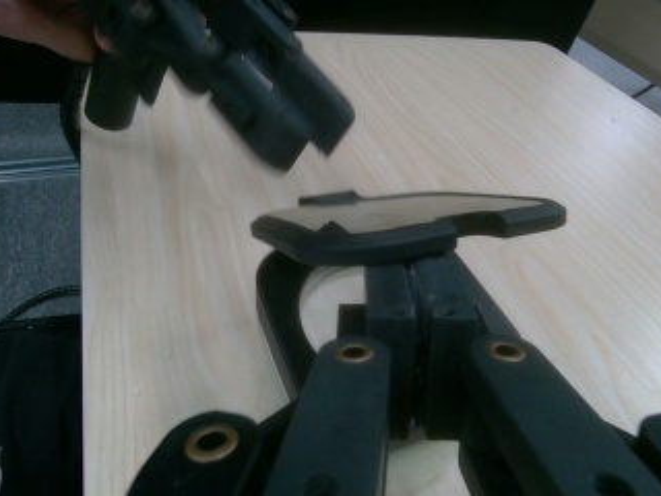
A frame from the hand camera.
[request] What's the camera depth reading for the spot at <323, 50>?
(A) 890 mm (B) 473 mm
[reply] (B) 473 mm
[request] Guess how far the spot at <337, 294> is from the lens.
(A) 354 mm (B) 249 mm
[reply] (B) 249 mm
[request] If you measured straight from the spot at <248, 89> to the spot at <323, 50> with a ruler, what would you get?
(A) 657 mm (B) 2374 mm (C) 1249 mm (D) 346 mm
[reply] (D) 346 mm
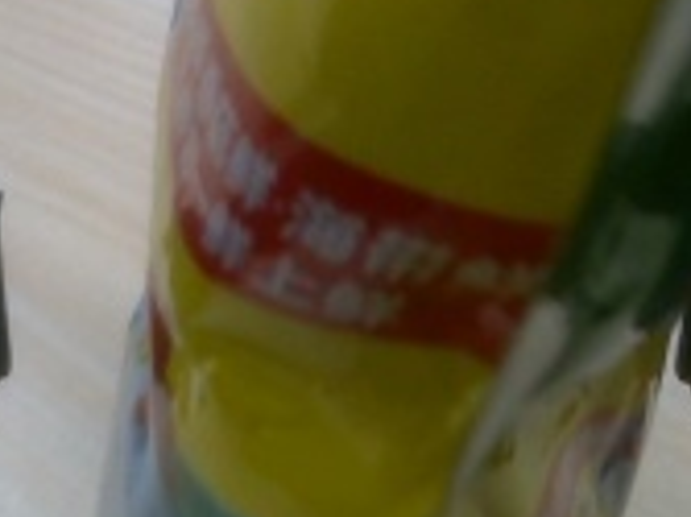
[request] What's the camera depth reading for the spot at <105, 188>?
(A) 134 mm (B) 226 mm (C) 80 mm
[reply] (B) 226 mm
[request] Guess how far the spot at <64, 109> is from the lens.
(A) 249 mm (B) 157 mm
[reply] (A) 249 mm
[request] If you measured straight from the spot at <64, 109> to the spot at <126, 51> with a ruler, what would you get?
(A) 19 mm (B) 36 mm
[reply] (B) 36 mm
